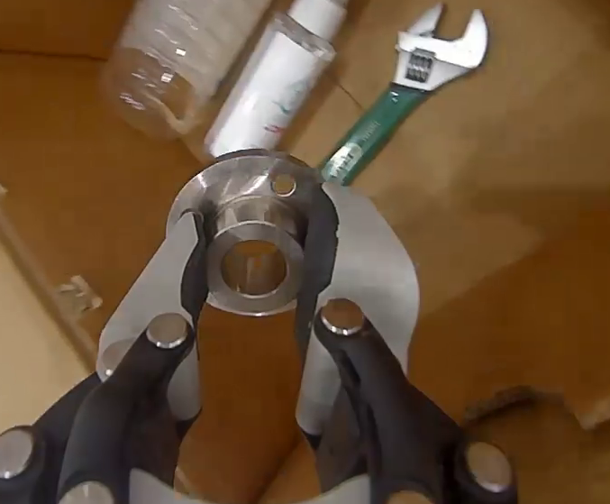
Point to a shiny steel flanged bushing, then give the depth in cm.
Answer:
(251, 231), 11.7 cm

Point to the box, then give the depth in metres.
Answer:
(601, 142), 0.208 metres

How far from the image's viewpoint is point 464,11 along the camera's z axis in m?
0.215

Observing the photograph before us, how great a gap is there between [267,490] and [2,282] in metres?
0.154

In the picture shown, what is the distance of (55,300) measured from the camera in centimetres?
18.6

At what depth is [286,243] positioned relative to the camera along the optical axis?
12.0cm

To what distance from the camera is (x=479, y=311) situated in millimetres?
222

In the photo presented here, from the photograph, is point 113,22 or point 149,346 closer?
point 149,346

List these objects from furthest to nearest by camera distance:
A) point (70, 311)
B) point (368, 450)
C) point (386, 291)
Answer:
point (70, 311)
point (386, 291)
point (368, 450)

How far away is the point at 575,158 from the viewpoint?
0.214m

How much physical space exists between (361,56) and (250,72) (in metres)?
0.064

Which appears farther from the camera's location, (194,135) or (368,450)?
(194,135)

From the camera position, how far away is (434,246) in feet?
0.837

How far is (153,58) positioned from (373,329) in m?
0.239

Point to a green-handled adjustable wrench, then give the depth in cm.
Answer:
(409, 84), 22.8 cm

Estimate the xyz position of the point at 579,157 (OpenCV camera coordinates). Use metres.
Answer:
(0.132, -0.045, 0.213)

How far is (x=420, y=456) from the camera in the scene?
0.224 ft

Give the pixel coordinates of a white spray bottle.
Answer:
(288, 58)

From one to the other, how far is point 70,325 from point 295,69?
0.563ft

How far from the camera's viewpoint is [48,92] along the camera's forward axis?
0.245 m

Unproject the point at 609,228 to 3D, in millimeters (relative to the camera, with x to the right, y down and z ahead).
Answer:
(131, -10, 193)
